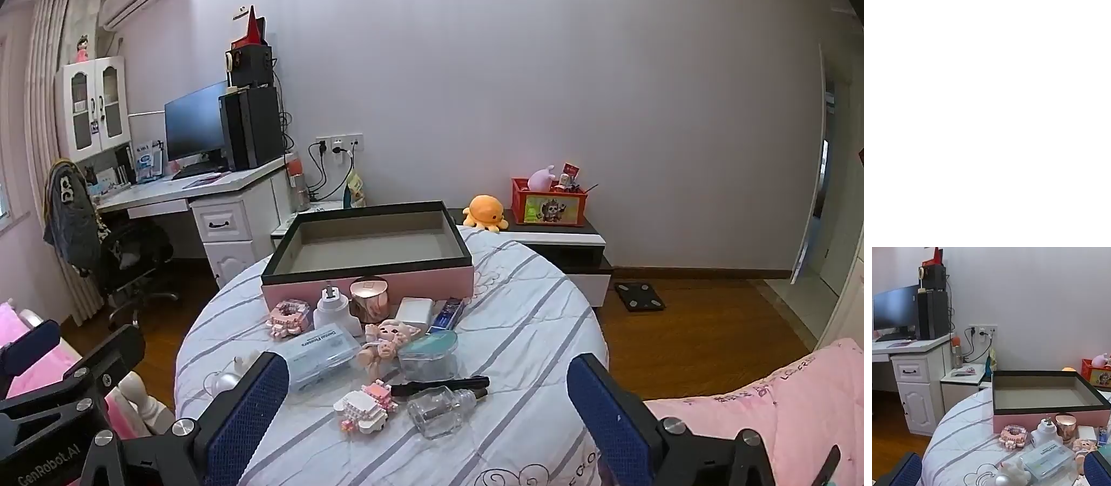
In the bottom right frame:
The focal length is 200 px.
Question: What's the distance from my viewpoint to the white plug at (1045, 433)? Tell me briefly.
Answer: Depth: 34.5 centimetres.

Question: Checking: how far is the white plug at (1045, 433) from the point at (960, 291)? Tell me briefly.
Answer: Roughly 153.3 centimetres.

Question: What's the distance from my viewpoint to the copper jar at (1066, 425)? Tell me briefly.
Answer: Maybe 35.3 centimetres.

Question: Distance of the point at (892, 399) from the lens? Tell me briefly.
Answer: Somewhere near 205.5 centimetres.

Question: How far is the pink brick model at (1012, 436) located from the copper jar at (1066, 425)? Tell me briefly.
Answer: Estimated: 11.0 centimetres.

